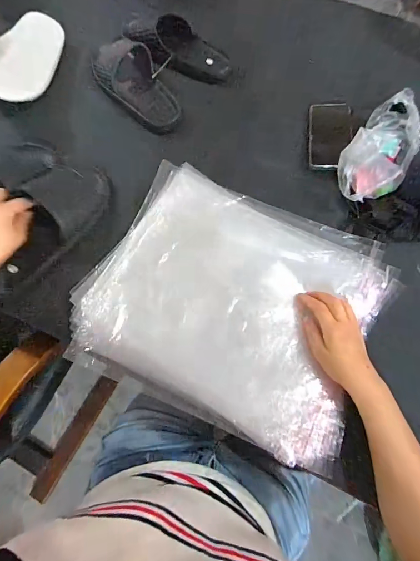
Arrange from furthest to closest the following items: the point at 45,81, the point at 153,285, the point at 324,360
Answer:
1. the point at 45,81
2. the point at 153,285
3. the point at 324,360

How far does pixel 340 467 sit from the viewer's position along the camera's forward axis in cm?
42.5

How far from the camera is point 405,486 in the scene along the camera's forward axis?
0.369 metres

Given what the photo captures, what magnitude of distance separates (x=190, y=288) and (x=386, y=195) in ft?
1.238

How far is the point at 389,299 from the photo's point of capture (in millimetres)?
452

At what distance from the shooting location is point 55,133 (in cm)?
59.5

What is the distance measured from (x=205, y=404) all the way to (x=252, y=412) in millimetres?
65

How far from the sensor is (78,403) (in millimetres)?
1202

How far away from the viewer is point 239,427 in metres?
0.403

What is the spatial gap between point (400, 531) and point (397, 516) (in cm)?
1.6

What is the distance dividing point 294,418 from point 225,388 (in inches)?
3.85

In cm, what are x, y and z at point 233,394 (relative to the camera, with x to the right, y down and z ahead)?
(3.3, 15.8, 42.7)

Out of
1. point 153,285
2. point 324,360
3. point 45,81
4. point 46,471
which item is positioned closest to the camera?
point 324,360

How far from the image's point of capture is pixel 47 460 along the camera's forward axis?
110.4cm

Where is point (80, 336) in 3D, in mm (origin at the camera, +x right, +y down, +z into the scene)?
(-189, 81, 449)

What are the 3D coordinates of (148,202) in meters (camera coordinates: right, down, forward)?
(-0.105, -0.132, 0.521)

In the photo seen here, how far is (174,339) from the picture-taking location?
1.518 feet

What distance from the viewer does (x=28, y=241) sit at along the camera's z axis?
48.1 centimetres

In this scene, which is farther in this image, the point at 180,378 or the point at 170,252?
the point at 170,252

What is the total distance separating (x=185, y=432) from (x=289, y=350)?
0.262 m

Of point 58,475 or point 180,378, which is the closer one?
point 180,378

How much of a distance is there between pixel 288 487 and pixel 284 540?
0.077 metres

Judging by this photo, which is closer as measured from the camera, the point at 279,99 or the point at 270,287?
the point at 270,287
